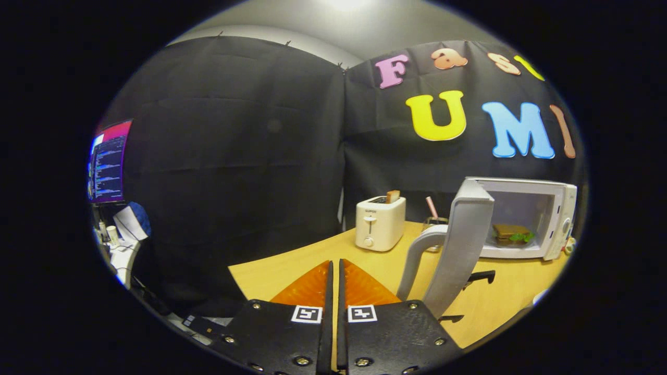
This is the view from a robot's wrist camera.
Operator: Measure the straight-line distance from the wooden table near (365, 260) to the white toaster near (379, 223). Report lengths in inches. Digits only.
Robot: 5.0
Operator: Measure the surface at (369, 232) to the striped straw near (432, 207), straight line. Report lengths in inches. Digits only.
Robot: 9.7
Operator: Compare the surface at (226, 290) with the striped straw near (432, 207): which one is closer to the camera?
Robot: striped straw near (432, 207)
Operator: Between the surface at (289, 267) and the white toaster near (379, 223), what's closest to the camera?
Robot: surface at (289, 267)
